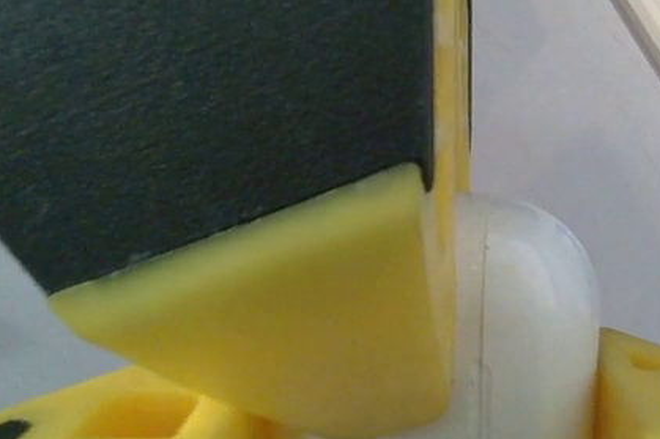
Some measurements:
Prompt: Compute the up-down displacement of the case at pixel (530, 357) from the gripper's pointing axis in the gripper's frame. Use mm.
Response: up: 17

Prompt: How far laterally do the gripper fingers have to travel to be aligned with the case at pixel (530, 357) in mm?
Response: right: 11

